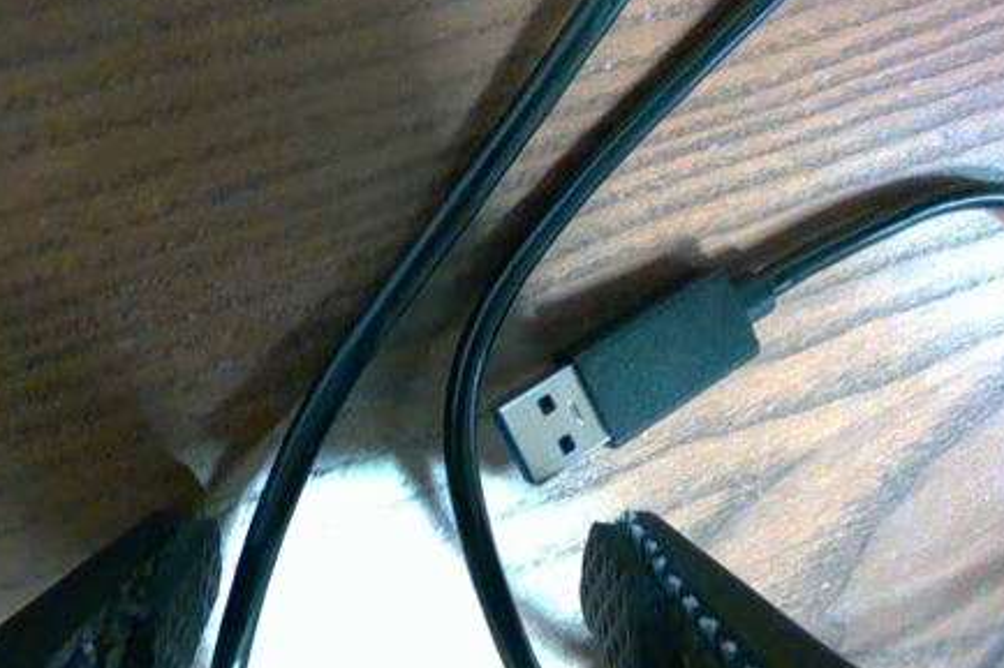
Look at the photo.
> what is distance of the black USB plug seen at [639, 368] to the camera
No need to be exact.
11 cm
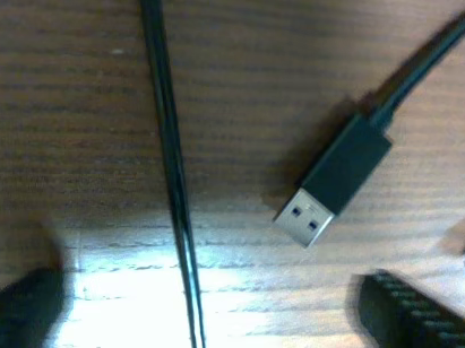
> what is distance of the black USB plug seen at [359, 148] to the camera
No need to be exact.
10 cm
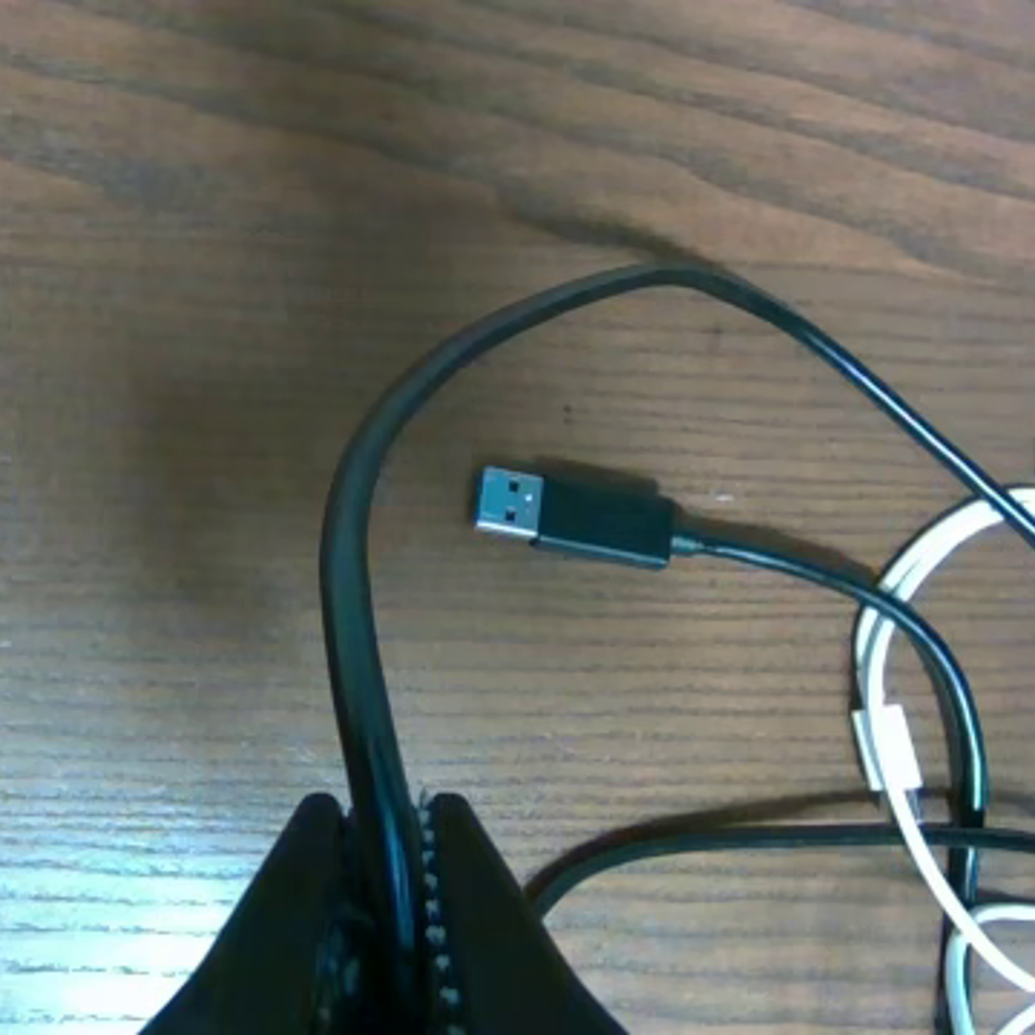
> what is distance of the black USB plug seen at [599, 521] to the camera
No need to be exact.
19 cm
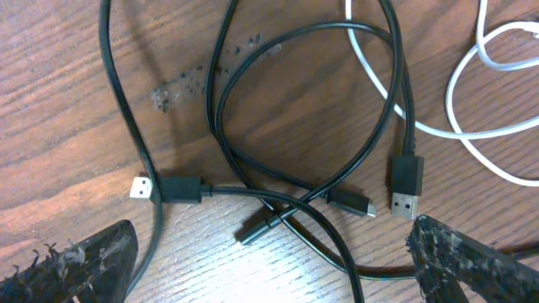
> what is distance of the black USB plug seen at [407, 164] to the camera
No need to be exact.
14 cm
